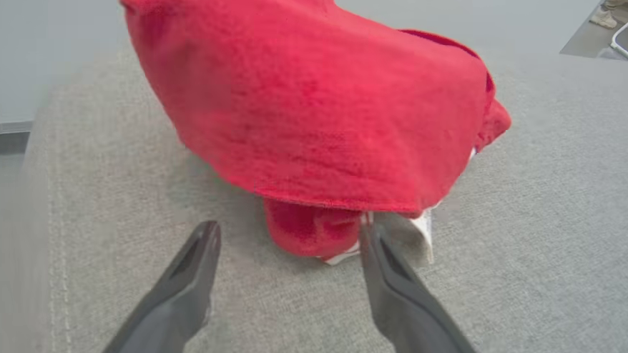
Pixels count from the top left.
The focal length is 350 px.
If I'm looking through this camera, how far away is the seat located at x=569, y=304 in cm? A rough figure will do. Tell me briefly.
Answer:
About 17 centimeters from the camera.
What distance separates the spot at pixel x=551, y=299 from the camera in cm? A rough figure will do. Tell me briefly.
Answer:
Its depth is about 17 centimeters.
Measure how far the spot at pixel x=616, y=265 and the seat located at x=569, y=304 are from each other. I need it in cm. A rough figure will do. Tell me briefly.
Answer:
Approximately 5 centimeters.
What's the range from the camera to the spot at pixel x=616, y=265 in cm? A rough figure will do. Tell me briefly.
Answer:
Looks like 19 centimeters.
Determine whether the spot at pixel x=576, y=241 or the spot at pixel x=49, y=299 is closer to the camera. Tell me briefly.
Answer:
The spot at pixel x=49, y=299 is nearer.
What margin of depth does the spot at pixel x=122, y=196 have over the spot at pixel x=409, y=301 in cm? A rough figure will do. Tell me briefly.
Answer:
About 10 centimeters further away.
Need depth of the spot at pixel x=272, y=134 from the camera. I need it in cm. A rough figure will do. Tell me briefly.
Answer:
About 11 centimeters from the camera.
